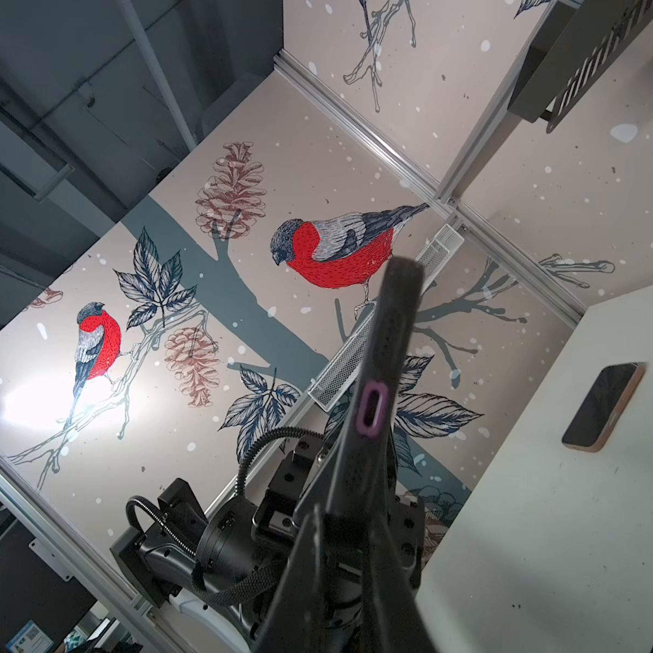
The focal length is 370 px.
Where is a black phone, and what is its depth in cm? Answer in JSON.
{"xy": [615, 384], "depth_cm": 55.6}
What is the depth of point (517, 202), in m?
0.778
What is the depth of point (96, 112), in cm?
267.9
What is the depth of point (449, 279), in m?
0.880
